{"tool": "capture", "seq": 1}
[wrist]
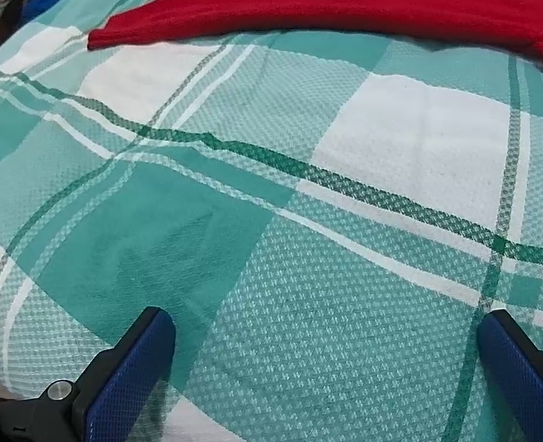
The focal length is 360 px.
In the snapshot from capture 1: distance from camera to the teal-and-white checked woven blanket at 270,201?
13 cm

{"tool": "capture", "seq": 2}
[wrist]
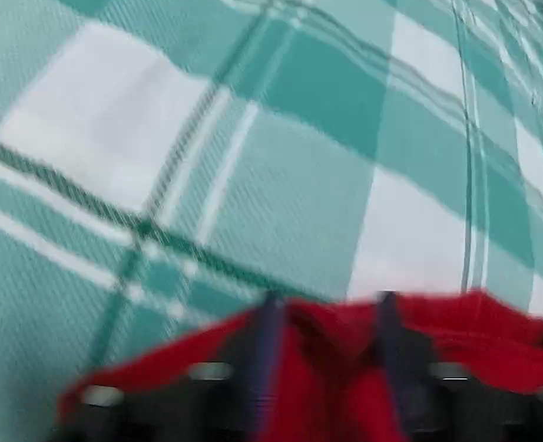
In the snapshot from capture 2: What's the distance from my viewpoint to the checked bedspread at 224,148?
14 cm

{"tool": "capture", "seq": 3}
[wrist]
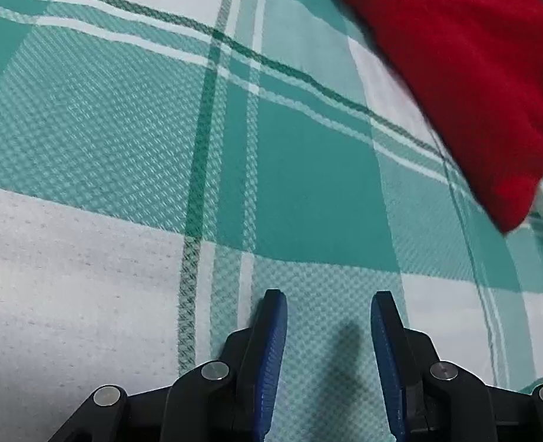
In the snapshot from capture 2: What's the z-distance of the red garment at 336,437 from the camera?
11 cm

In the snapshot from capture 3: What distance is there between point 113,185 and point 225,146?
4 cm

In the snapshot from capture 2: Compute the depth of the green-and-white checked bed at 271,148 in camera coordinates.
15 cm

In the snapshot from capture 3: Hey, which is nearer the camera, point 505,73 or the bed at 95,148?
The bed at 95,148

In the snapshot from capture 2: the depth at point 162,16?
15 cm

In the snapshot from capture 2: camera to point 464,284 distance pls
18 cm

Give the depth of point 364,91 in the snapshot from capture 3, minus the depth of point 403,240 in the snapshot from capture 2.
3 cm

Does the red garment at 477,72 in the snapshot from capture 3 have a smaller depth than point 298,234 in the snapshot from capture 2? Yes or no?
No

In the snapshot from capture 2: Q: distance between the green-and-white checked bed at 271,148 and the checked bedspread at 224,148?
2 cm

